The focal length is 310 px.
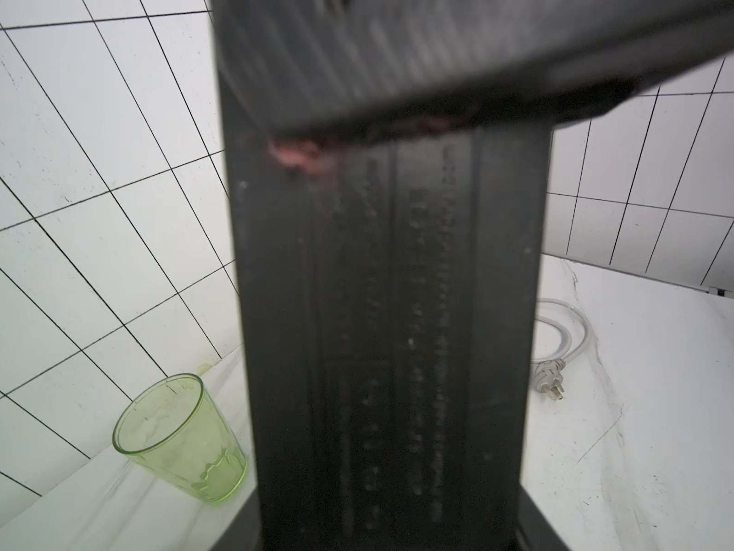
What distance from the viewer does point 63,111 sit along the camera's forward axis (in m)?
0.376

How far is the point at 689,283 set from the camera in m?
0.514

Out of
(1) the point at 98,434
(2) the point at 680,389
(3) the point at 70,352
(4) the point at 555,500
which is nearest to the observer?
(4) the point at 555,500

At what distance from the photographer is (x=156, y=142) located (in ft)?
1.456

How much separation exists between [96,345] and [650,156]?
879 mm

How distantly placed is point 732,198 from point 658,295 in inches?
6.49

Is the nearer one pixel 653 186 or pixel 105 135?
pixel 105 135

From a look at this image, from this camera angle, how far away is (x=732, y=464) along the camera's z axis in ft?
0.944

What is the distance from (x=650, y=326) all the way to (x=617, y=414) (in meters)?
0.163

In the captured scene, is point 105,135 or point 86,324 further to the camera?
point 86,324

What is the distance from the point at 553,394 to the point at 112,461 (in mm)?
582

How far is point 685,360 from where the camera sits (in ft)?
1.237

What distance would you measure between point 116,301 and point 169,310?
6.8cm

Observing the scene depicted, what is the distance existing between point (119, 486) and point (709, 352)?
0.769 metres

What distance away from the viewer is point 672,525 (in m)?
0.265

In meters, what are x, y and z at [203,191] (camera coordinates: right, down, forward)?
(-0.256, -0.125, 0.504)

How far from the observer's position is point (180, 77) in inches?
17.48

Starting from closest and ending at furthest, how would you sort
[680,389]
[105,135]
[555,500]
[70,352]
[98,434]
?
[555,500] → [680,389] → [105,135] → [70,352] → [98,434]

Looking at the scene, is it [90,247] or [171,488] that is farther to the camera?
[90,247]

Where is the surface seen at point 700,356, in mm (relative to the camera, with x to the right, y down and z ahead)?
(435, 99, 377)

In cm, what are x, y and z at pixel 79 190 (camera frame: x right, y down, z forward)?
(-35.4, -9.8, 40.2)

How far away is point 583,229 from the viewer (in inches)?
23.41

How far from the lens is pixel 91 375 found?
0.459 m
